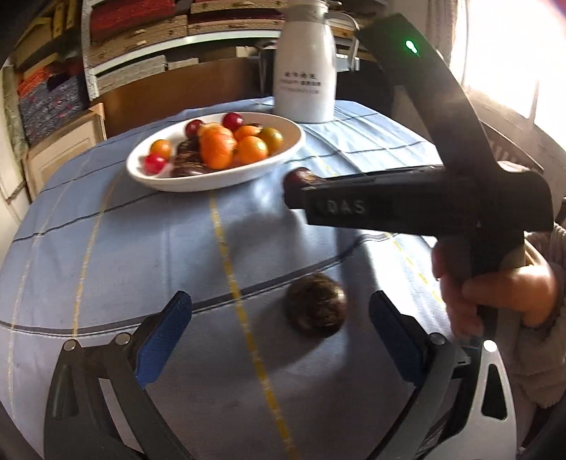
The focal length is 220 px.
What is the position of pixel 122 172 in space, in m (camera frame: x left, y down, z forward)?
(0.263, -0.102, 0.285)

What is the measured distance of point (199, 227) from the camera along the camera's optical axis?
0.641ft

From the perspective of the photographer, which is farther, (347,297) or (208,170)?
(208,170)

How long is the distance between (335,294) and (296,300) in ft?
0.086

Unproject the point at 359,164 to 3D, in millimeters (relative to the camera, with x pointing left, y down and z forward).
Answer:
(-115, -99, 289)

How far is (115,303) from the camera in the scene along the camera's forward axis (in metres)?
0.135

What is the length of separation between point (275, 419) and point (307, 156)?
30.4cm

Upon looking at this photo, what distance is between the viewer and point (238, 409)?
9.4 centimetres

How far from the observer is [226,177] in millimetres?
201

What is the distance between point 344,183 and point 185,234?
15.5 cm

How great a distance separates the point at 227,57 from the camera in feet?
2.870

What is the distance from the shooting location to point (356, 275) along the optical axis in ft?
0.525

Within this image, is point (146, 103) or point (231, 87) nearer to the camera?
point (146, 103)

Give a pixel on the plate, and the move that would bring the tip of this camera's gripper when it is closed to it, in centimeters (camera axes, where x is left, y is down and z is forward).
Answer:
(184, 184), offset (9.2, -8.2, 6.3)

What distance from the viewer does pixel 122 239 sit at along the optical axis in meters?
0.183

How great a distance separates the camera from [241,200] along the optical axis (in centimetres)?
22.4

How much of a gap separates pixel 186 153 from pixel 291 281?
206 millimetres

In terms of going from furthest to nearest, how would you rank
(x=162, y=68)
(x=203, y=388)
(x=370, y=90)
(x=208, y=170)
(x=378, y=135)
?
(x=370, y=90) > (x=162, y=68) > (x=378, y=135) > (x=208, y=170) > (x=203, y=388)
